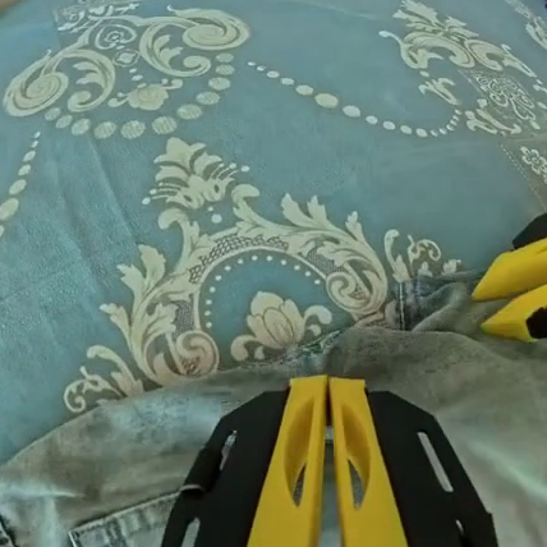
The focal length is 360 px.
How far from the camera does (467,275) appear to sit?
0.852 ft

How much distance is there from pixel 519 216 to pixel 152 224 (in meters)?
0.314

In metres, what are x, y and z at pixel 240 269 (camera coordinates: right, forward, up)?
(-0.022, 0.245, 0.003)

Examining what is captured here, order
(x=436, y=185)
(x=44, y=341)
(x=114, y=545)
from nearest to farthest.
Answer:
1. (x=114, y=545)
2. (x=44, y=341)
3. (x=436, y=185)

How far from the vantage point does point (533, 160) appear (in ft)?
1.110

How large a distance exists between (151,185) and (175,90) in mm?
114

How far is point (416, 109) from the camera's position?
338 mm

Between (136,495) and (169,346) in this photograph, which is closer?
(136,495)

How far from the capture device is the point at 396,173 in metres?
0.296

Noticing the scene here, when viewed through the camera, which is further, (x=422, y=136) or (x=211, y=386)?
(x=422, y=136)

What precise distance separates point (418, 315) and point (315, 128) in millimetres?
180

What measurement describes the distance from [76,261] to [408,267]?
0.774ft

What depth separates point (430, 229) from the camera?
274 millimetres

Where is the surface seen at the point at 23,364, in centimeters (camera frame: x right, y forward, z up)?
(-16.8, 20.7, -4.6)

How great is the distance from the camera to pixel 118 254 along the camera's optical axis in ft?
0.800

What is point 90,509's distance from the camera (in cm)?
15.5

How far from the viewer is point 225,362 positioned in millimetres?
216

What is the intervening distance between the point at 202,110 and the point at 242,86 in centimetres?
4.7

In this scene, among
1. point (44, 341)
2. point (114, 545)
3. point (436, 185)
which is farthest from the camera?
point (436, 185)

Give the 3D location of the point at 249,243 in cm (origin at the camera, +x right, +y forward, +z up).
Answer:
(-1.6, 25.4, 2.1)

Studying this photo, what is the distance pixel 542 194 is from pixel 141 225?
37.4 centimetres

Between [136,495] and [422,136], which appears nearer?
[136,495]

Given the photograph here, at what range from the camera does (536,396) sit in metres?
0.197
